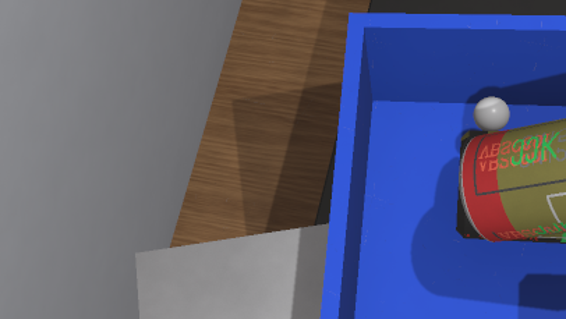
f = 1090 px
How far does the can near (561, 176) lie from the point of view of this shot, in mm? ~683 mm
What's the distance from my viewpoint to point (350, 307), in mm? ~803 mm
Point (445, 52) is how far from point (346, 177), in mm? ~139 mm
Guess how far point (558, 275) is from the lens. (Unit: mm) ~832 mm
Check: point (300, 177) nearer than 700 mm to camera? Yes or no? no
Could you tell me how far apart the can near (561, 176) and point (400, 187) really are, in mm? ~211 mm
